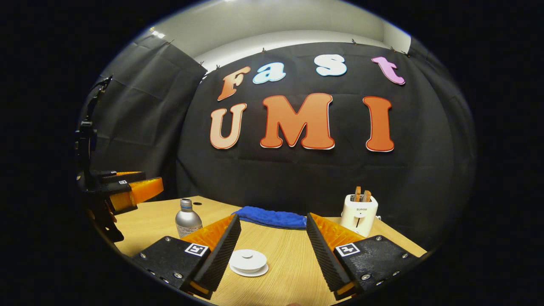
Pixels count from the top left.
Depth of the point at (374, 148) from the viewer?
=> 486 millimetres
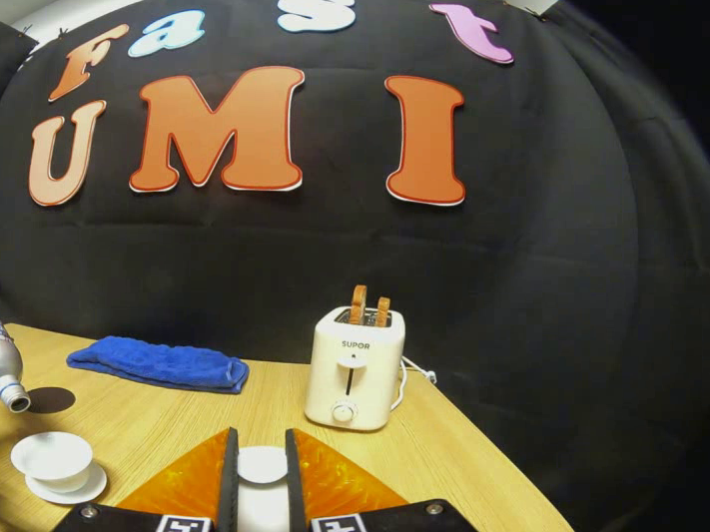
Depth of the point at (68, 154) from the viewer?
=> 555 millimetres
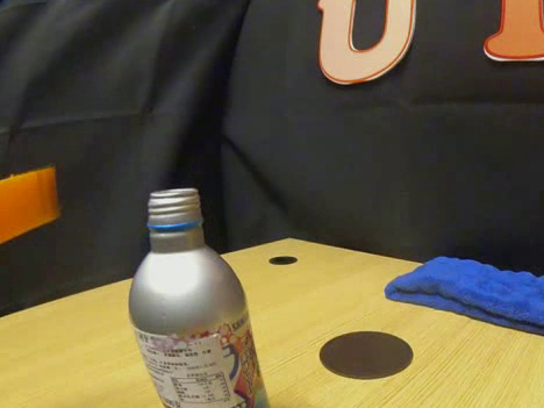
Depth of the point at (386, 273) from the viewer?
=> 634 millimetres
